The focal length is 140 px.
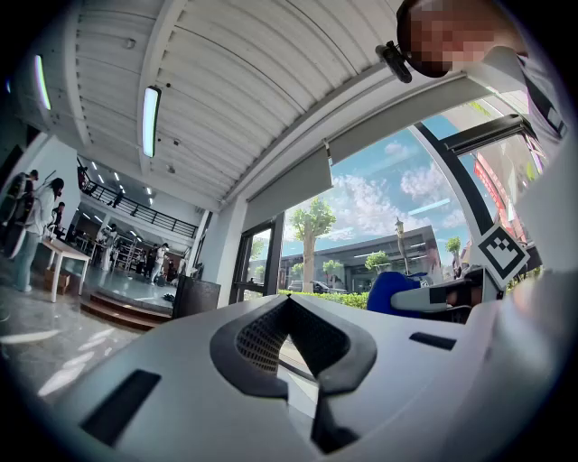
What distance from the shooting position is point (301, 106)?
1.327 metres

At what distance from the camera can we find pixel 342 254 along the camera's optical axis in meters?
1.186

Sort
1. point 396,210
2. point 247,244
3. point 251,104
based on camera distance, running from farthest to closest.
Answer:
point 247,244, point 251,104, point 396,210

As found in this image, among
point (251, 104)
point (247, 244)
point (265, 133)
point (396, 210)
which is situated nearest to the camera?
point (396, 210)

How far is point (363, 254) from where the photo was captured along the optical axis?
106.6cm

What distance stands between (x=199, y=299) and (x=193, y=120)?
2.294m

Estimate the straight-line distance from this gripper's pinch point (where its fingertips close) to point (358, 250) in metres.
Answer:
1.173

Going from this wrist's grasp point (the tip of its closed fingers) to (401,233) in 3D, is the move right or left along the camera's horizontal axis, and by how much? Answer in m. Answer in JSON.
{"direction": "right", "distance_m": 0.893}

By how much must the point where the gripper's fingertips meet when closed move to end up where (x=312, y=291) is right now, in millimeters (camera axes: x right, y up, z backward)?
(220, -554, -1123)

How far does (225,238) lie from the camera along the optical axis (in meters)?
2.177

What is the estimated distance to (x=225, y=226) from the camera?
2414 millimetres

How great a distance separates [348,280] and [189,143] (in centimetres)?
291.7

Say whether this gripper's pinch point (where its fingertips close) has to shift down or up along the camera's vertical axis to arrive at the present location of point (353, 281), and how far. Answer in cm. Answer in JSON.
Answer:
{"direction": "down", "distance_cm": 39.7}

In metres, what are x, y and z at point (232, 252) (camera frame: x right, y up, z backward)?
(-0.926, -0.387, -2.157)

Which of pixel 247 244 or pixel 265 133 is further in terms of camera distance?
pixel 247 244

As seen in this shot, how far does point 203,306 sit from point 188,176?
105.73 inches

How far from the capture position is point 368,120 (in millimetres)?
1045

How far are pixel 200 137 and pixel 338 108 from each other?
197.0 cm

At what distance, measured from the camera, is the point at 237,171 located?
7.836 ft

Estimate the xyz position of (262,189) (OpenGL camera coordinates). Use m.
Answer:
(-0.446, 0.691, -2.274)

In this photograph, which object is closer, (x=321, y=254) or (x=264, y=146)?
(x=321, y=254)

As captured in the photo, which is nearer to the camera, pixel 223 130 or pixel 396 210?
pixel 396 210

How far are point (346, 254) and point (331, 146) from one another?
114.9 cm

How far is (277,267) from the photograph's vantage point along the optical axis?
149.8 cm

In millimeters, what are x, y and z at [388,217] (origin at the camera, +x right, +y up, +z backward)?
(846, 94, -996)

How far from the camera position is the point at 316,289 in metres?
1.229

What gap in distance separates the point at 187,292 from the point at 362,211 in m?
1.787
